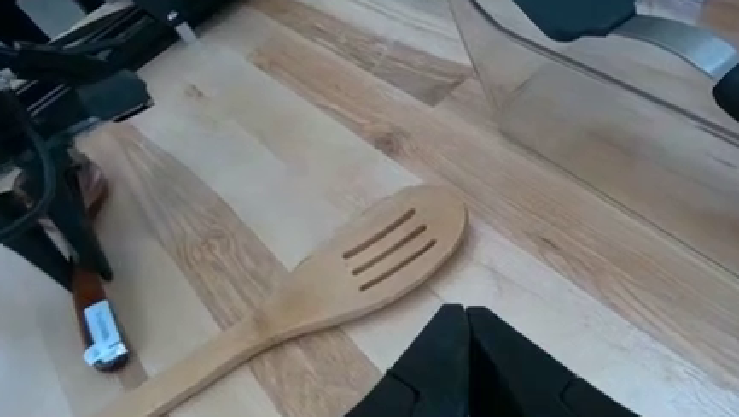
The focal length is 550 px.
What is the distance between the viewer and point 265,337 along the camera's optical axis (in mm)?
279

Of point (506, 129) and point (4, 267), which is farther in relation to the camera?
point (4, 267)

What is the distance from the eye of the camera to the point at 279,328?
0.915 ft

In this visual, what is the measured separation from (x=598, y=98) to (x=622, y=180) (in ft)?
0.198

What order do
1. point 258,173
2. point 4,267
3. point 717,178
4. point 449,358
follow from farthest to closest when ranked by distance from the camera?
point 4,267 → point 258,173 → point 717,178 → point 449,358

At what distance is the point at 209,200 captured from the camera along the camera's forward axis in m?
0.370

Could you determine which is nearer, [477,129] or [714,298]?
[714,298]

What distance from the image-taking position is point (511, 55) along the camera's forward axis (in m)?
0.349

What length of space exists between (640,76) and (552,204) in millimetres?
98

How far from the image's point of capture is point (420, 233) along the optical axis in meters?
0.283

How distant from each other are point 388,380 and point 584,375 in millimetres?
171

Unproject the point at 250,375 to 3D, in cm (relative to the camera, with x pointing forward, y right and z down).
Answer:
(27.4, -5.8, 8.2)

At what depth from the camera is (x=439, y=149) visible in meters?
0.322

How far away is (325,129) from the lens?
0.372 meters

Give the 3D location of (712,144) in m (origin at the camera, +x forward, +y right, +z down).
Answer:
(0.256, 0.165, -0.031)

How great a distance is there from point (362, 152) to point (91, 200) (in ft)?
0.654

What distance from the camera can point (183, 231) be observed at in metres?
0.360

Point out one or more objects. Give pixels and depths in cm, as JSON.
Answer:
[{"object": "white label", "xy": [101, 334], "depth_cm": 31.1}]
